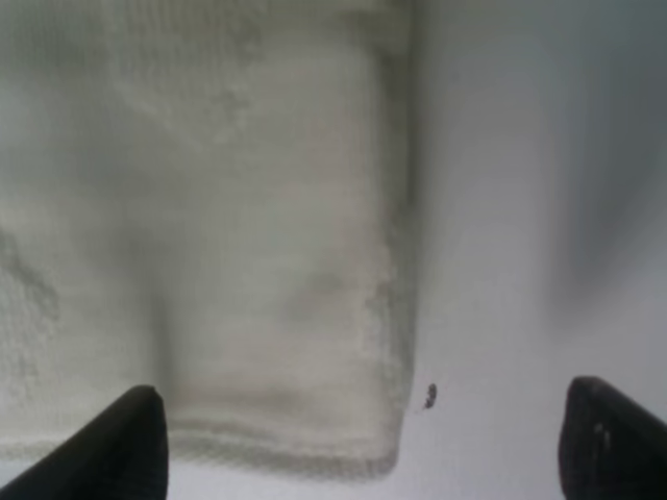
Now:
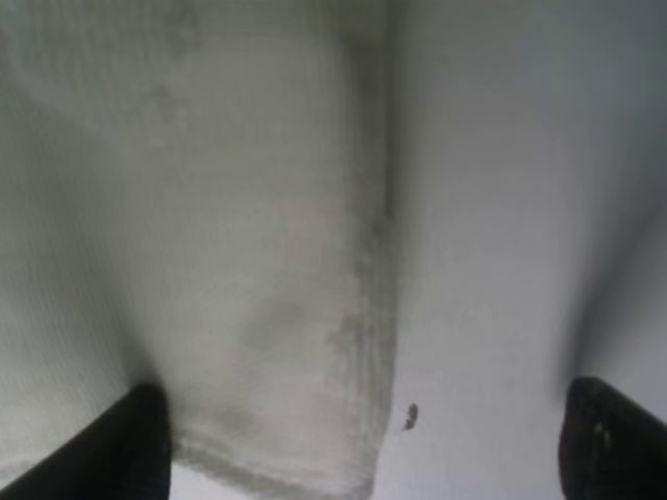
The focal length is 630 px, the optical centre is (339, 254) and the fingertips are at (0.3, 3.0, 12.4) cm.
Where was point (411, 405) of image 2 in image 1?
[430, 385]
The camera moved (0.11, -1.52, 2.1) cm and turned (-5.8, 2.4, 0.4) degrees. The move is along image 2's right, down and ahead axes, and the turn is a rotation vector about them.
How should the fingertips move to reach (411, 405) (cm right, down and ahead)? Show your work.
Same point in image 1: (430, 385)
Lens distortion: small
With the camera's turn undone = (430, 385) rotated by (5.8, -2.4, -0.4) degrees = (403, 319)
Disparity in y = 319 - 405 = -86 px
Pixels from centre = 319 - 254 = 65 px
Depth = (focal length * move down - pixels from centre * move ahead) / disparity = (630 * (-1.52) - 65 * 2.1) / (-86) = (-957.6 - 136.5) / (-86) = -1094.1 / (-86) = 12.7 cm
Right of the camera = (x - centre x) * depth / focal length = (411 - 339) * 12.7 / 630 = 1.5 cm
Down from the camera = (y - centre y) * depth / focal length = (405 - 254) * 12.7 / 630 = 3.0 cm
Offset = (right, down, depth) - fingertips = (1.5, 3.0, 12.7) - (0.3, 3.0, 12.4) = (1.2, 0.0, 0.3) cm
Between the fingers? yes
